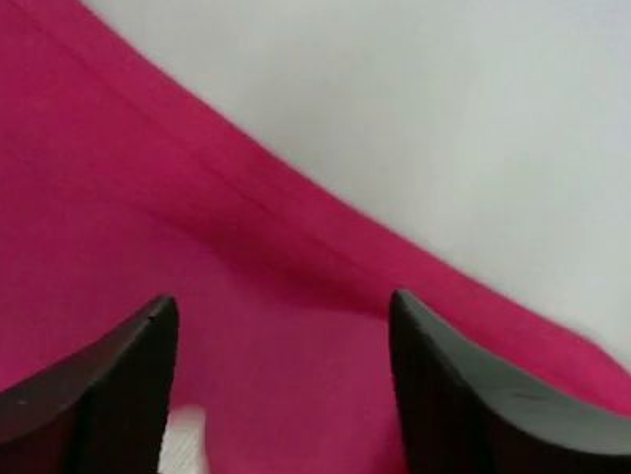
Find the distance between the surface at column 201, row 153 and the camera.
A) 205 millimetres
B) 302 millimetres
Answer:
B) 302 millimetres
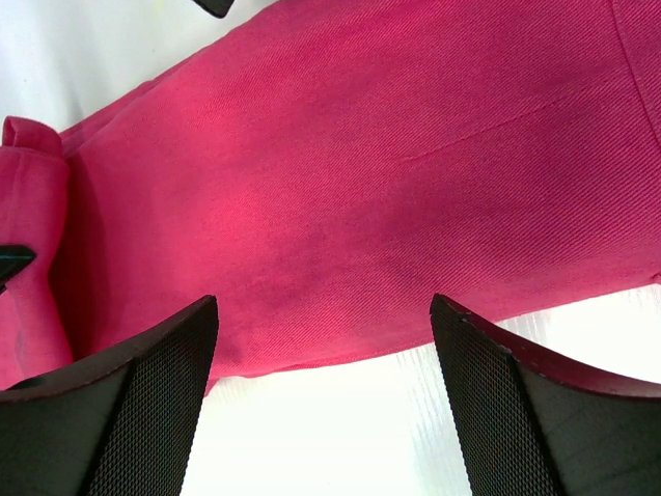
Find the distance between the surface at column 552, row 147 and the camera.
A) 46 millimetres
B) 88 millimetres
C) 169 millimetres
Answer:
C) 169 millimetres
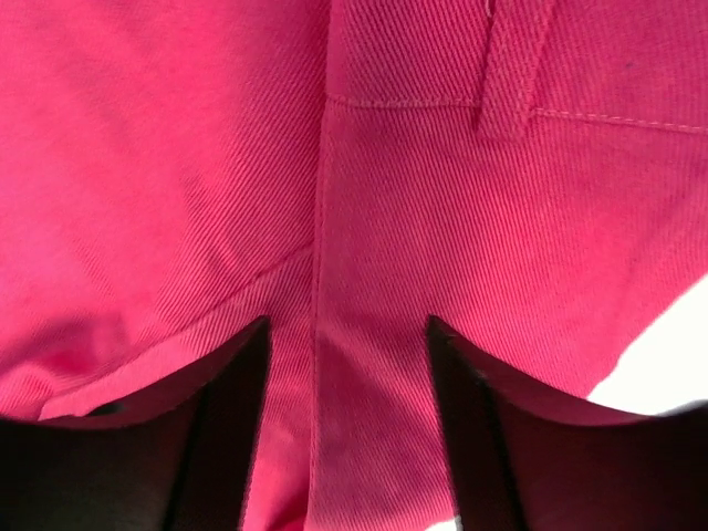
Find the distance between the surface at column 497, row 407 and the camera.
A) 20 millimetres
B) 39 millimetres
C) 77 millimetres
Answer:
C) 77 millimetres
